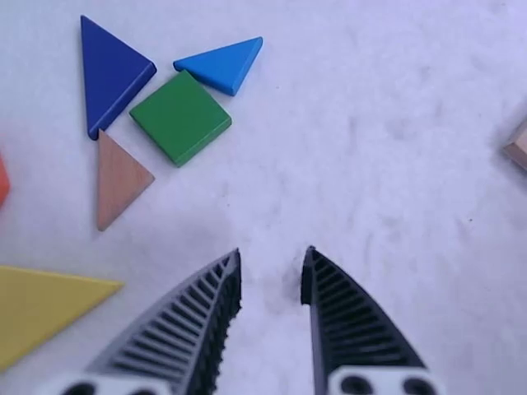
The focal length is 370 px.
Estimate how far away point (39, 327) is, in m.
0.162
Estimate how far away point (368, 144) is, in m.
0.189
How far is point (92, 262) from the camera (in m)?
0.175
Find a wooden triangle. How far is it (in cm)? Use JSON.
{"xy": [119, 176], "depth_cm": 17.8}
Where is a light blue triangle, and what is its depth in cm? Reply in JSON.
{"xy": [221, 65], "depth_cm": 19.1}
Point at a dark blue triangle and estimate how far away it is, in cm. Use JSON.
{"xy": [111, 69], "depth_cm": 18.9}
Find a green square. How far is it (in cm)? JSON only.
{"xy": [179, 118], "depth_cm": 18.3}
